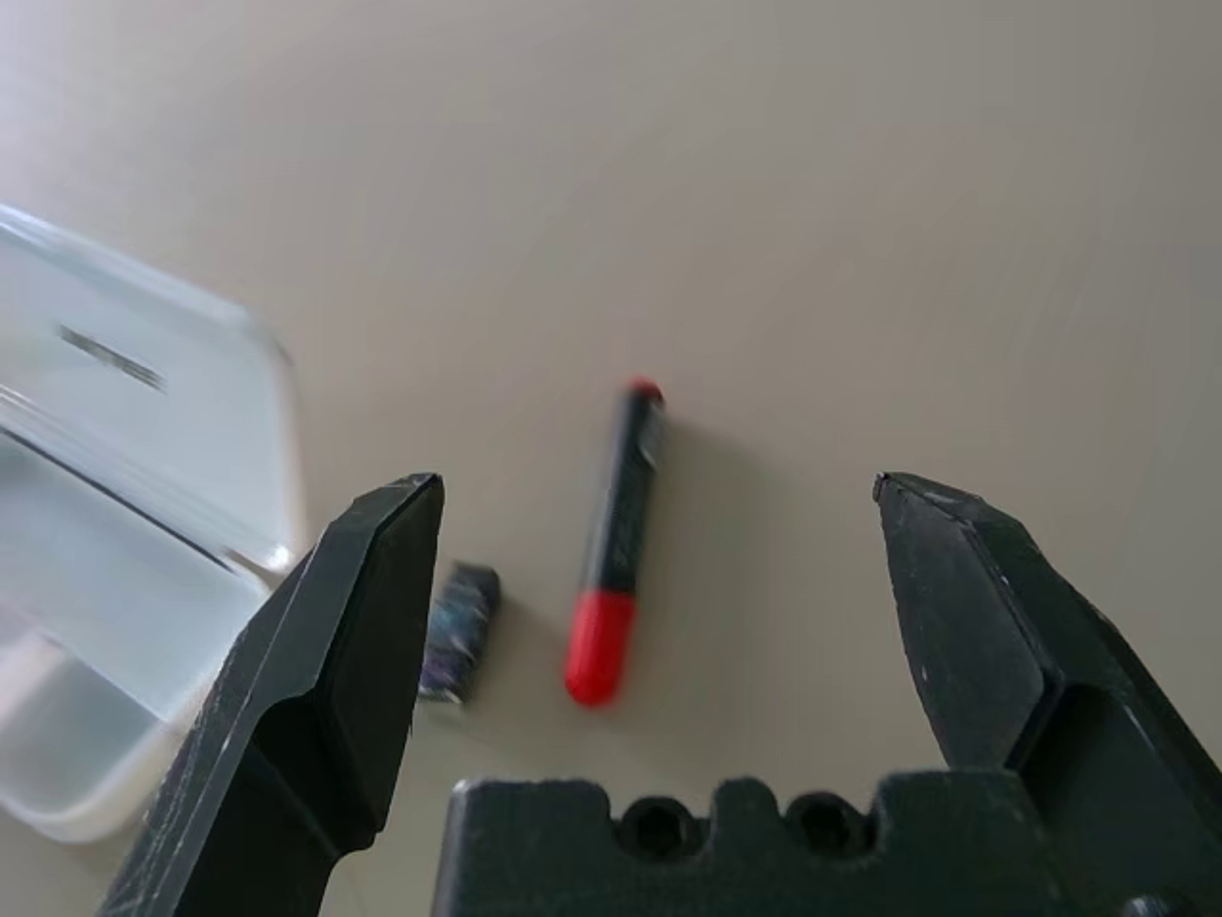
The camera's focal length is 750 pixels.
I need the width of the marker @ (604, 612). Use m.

0.015 m.

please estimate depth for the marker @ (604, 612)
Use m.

0.222 m.

